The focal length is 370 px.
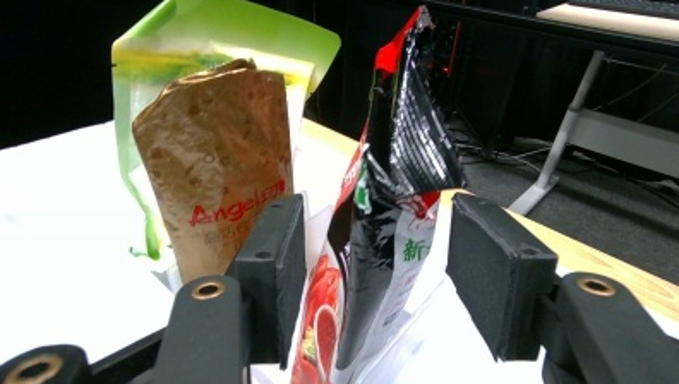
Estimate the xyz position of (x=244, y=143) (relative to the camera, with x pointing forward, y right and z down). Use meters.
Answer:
(0.213, -0.054, -0.028)

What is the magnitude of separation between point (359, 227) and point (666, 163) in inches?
66.75

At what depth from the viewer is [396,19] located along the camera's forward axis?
1.44 metres

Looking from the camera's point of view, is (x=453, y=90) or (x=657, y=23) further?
(x=453, y=90)

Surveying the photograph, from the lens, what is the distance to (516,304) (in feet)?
0.24

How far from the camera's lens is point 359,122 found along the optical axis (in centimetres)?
176.5

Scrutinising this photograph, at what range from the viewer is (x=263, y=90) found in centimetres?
21.0

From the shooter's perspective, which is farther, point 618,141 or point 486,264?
point 618,141

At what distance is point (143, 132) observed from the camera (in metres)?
0.18

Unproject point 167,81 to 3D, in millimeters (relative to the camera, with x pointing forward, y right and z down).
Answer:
(252, -116, -74)

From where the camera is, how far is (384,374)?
9.87 inches

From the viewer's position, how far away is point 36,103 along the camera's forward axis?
0.99 meters

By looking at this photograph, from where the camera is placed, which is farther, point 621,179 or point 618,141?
point 621,179

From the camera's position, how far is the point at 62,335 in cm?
26.6

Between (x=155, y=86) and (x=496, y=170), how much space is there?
1.72 meters

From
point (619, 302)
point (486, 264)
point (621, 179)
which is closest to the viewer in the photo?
point (619, 302)

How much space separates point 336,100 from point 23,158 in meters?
1.39

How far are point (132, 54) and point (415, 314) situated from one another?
10.53 inches

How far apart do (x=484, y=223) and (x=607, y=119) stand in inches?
65.17

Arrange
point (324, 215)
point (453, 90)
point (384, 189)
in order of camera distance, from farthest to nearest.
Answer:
point (453, 90) → point (324, 215) → point (384, 189)

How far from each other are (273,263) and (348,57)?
5.415 ft

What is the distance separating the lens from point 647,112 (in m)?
1.48

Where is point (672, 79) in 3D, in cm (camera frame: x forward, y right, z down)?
(139.5, 126.9, -42.7)
